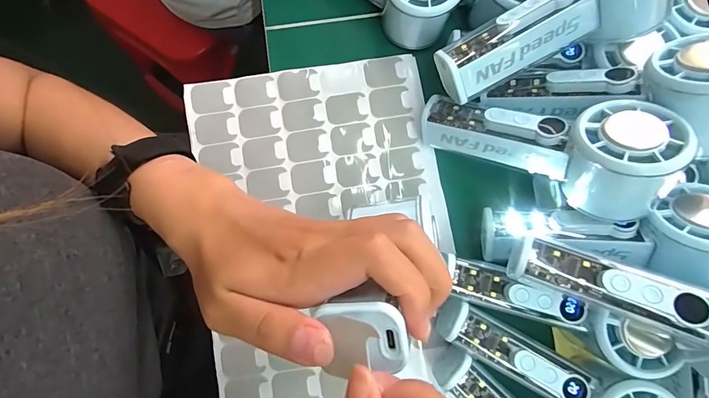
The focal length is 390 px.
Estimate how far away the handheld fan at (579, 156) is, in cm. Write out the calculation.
Opposite edges: (424, 141), (697, 143)
Real size ≈ 19.0 cm
Size in pixels = √((697 − 424)² + (143 − 141)²) = 273 px
Depth = focal length × real size ÷ size in pixels = 390 × 19.0 ÷ 273 = 27.1 cm
